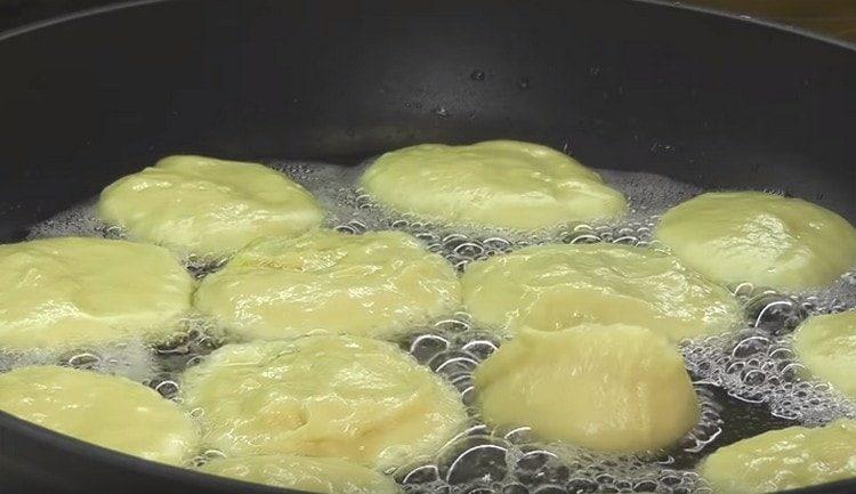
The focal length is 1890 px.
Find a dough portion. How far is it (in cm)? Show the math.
Location: (322, 399)
Opposite edges: (183, 388), (463, 411)
Apparent size = √((463 − 183)² + (411 − 388)²) = 281 px
Actual size ≈ 7.3 cm
Depth = focal length × actual size / apparent size = 1890 × 7.3 / 281 = 49.1 cm
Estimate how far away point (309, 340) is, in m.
0.515
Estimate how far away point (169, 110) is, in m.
0.624
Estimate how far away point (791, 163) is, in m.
0.619
